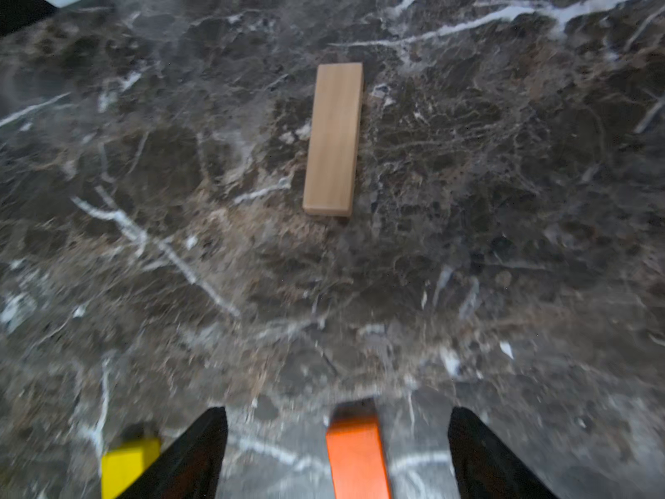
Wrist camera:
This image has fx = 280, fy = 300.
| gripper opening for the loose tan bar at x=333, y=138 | 3.1 cm. |
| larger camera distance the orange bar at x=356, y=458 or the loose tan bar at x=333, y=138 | The loose tan bar. |
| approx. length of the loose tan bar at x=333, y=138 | 9.2 cm. |
